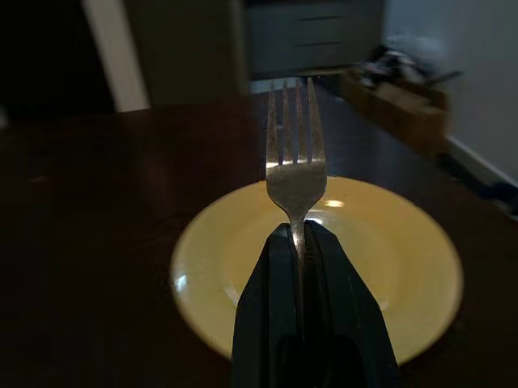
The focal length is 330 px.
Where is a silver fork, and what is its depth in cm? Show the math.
Location: (295, 181)
Edge pixels: (266, 176), (325, 176)
Span in pixels = 325 - 266 = 59 px
Real span ≈ 2.3 cm
Distance from the camera = focal length · real span / span in pixels = 330 · 2.3 / 59 = 12.9 cm
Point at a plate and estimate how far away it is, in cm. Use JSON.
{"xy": [401, 254], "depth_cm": 22.6}
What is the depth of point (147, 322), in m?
0.212
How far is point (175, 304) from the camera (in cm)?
22.4
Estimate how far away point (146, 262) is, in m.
0.259
